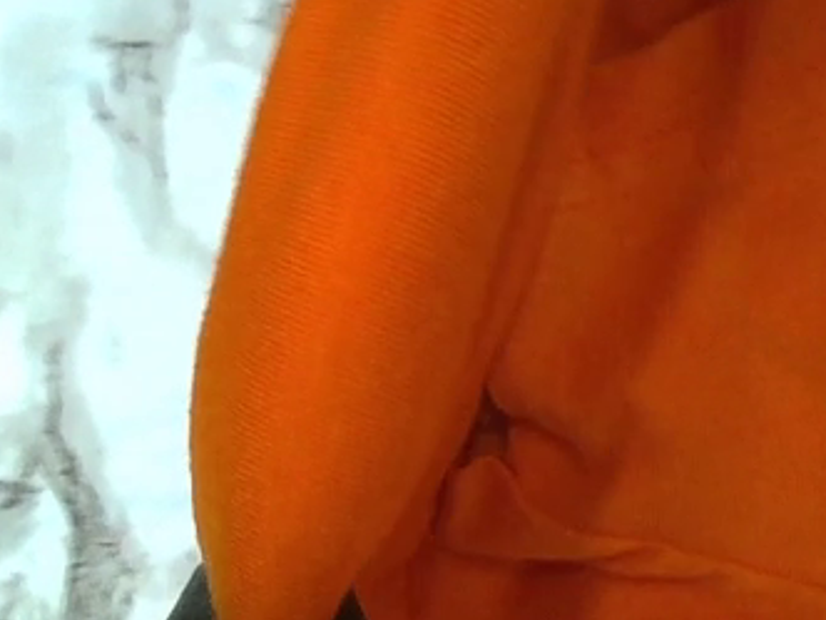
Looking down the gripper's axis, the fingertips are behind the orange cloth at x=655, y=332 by 3 centimeters.
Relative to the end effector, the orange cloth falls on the right.
